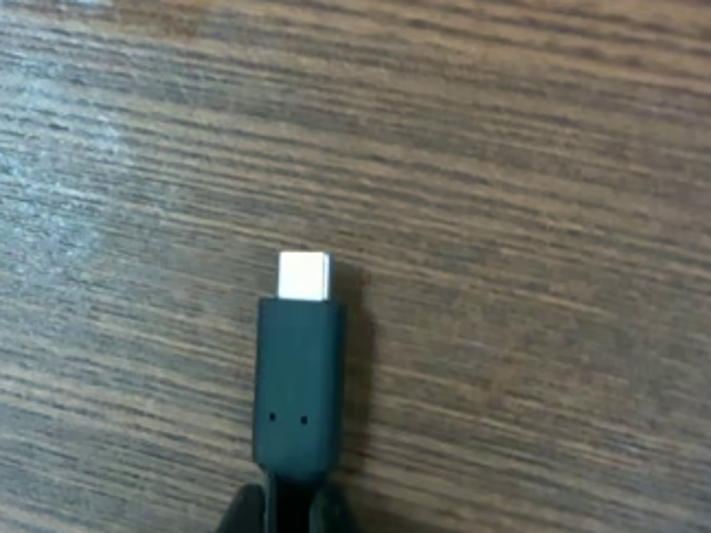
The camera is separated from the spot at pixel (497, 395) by 100 mm.
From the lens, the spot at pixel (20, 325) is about 104 mm away.
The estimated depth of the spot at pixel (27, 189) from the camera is 107 mm.
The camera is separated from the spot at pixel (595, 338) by 100 mm.
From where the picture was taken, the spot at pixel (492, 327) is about 101 mm away.
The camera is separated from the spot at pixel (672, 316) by 100 mm.
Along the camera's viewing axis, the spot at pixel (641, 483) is 98 mm out.
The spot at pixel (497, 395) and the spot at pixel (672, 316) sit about 26 mm from each other.
